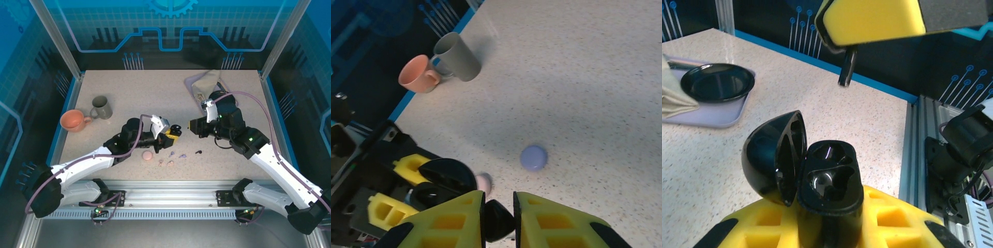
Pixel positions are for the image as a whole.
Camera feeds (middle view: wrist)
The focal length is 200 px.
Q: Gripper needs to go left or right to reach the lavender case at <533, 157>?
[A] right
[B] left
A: [A] right
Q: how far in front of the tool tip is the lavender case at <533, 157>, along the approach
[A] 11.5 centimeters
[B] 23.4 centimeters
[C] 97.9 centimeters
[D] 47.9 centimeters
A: [B] 23.4 centimeters
